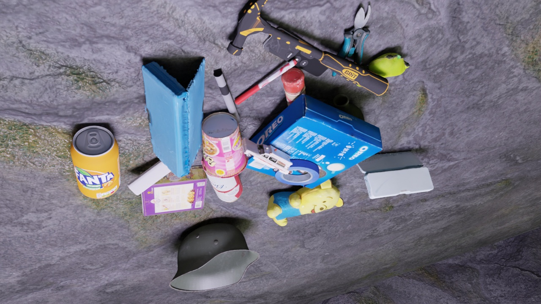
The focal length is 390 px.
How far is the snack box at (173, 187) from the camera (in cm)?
91.8
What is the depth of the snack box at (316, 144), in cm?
81.6
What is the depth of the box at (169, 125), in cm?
70.1
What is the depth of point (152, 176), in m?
0.82
